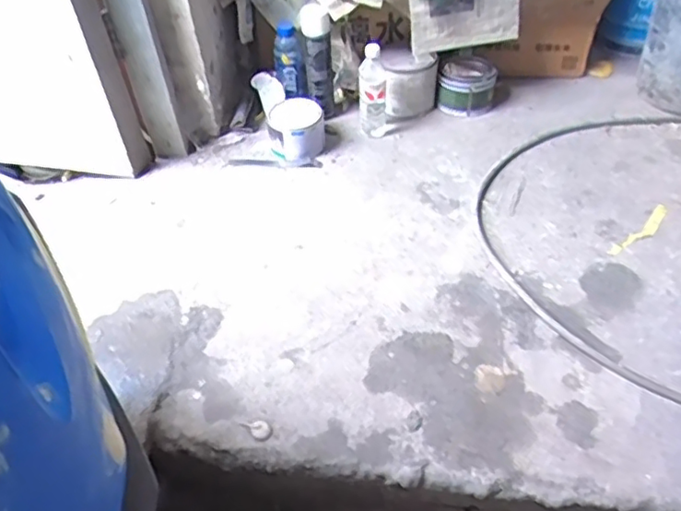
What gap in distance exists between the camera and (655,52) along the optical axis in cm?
152.4

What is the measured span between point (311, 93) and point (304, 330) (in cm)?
72.8

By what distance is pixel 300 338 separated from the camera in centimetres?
110.2

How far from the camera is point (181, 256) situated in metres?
1.28

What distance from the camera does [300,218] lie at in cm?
134.0

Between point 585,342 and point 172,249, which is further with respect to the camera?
point 172,249

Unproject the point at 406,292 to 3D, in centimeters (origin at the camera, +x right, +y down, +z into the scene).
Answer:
(12.6, 7.1, 116.7)

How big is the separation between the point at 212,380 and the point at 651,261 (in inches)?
34.57

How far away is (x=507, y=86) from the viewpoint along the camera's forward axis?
5.463 ft

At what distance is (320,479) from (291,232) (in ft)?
1.73

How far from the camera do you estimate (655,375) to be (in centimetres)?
100.8

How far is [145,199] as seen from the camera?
1443mm

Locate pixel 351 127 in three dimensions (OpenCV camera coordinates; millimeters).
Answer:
(29, -326, 1574)

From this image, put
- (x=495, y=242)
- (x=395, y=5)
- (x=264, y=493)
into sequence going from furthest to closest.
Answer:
(x=395, y=5) > (x=495, y=242) > (x=264, y=493)

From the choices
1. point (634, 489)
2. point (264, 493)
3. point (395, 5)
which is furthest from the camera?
point (395, 5)

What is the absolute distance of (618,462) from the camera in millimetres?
905

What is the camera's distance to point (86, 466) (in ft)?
1.47

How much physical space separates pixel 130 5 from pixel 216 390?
83.0 centimetres

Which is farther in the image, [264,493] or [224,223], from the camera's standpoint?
[224,223]

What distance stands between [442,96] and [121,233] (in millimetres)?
861

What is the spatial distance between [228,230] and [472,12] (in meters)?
0.75

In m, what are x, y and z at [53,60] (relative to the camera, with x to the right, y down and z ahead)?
(-0.619, -0.422, 1.361)

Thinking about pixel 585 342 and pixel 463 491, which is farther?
pixel 585 342
